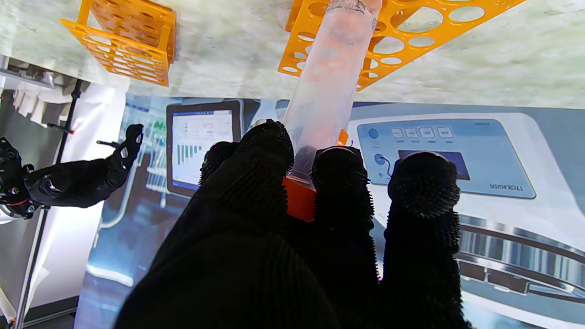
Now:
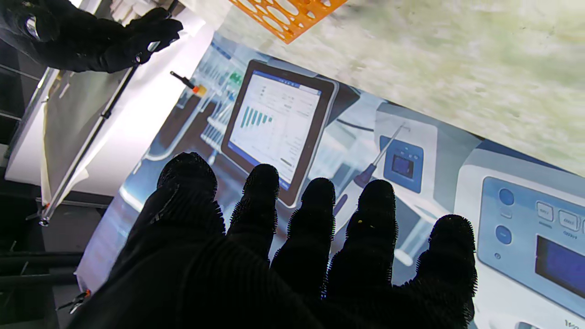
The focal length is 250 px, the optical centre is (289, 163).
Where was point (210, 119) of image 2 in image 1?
[149, 168]
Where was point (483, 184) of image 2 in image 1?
[357, 131]
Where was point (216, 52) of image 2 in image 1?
[133, 110]
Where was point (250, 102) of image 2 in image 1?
[178, 140]
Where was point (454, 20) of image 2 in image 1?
[242, 45]
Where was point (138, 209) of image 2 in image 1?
[111, 276]
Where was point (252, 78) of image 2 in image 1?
[174, 120]
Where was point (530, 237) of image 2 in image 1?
[394, 154]
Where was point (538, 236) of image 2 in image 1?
[398, 151]
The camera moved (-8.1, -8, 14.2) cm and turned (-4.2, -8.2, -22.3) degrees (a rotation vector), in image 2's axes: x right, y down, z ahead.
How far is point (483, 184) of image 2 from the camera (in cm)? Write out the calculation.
Same point in image 1: (357, 131)
Lens distortion: small
With the camera's turn undone = (357, 131) rotated by (4.2, 8.2, 22.3) degrees = (408, 148)
Shift in x = 408 - 483 = -75 px
Pixels from centre = 408 - 289 = 119 px
Depth = (focal length * move right - pixels from centre * move ahead) / shift = (250 * (-8.1) - 119 * 14.2) / (-75) = (-2025 - 1689.8) / (-75) = -3714.8 / (-75) = 49.5 cm
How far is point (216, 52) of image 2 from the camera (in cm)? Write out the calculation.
Same point in image 1: (133, 110)
Lens distortion: small
With the camera's turn undone = (133, 110) rotated by (4.2, 8.2, 22.3) degrees = (208, 48)
Shift in x = 208 - 216 = -8 px, too small to triangulate
Depth: about 101.3 cm
